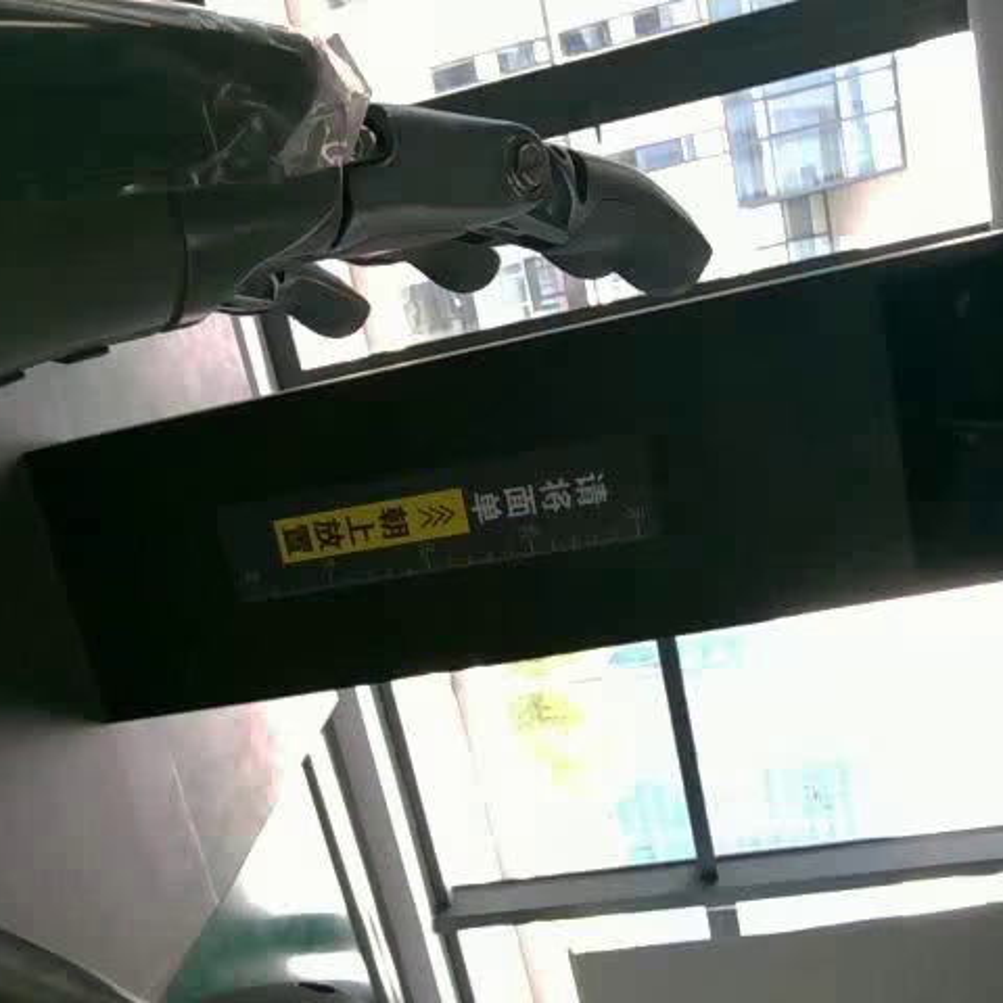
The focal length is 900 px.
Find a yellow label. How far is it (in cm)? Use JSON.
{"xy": [423, 517], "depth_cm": 37.6}
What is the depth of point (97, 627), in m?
0.406
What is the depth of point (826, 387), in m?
0.340
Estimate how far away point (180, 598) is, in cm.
39.7
